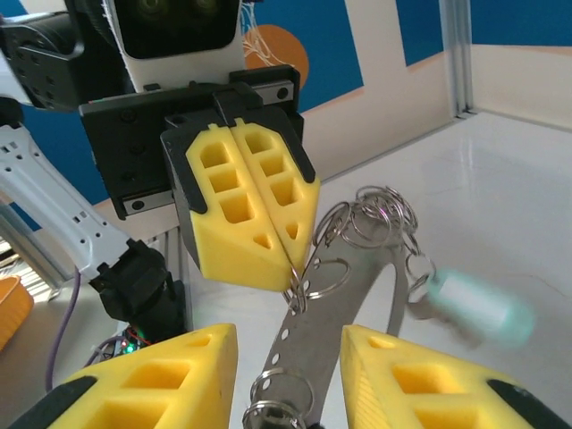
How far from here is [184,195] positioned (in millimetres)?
121

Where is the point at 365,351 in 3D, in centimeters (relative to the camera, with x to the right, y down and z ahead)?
(1.7, 2.9, 7.4)

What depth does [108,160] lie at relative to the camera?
0.147 meters

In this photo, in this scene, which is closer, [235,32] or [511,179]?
[235,32]

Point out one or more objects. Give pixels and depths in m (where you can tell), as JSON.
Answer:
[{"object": "green key tag", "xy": [474, 308]}, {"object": "table", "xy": [500, 178], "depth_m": 0.563}]

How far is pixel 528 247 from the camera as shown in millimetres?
434

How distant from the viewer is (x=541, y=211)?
476mm

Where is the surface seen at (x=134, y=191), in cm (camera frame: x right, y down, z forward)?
(-7.0, -1.1, 16.5)

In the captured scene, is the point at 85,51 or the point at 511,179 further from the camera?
the point at 511,179

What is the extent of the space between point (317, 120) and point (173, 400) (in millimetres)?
771

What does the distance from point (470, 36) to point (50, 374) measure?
1015 millimetres

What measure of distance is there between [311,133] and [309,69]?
0.137 metres

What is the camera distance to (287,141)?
0.140 m

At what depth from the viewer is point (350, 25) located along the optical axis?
0.713 metres

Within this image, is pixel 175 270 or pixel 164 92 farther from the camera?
pixel 175 270

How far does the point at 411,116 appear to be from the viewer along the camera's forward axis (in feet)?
2.795

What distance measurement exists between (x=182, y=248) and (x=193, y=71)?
23.49 inches

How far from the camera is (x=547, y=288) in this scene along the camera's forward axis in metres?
0.381
